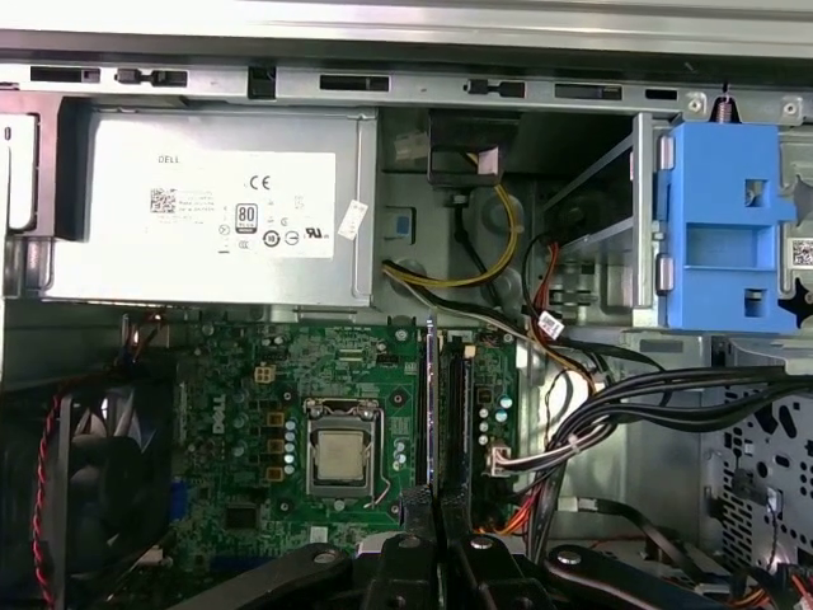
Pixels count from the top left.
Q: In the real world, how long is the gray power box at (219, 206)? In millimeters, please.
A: 116 millimeters
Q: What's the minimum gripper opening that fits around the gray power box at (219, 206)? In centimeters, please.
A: 7.7 centimeters
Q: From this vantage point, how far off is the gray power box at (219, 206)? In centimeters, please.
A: 20.3 centimeters
